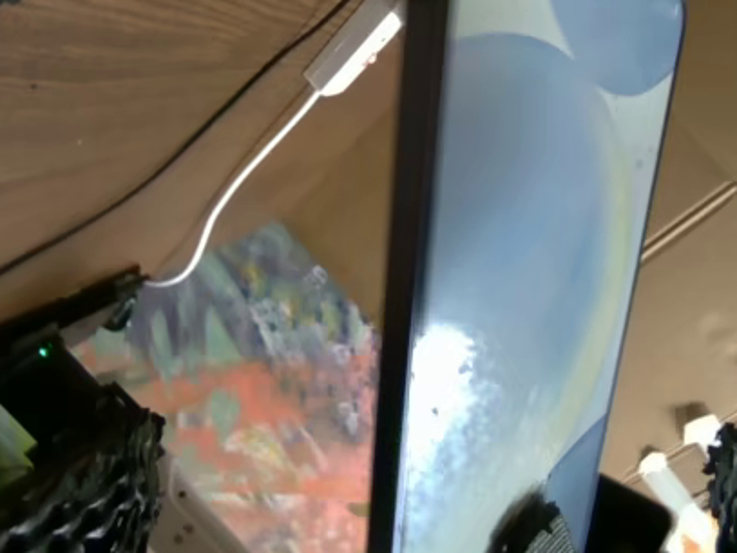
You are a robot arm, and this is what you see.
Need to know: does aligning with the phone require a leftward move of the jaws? no
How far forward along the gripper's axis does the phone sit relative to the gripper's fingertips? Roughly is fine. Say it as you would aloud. two centimetres
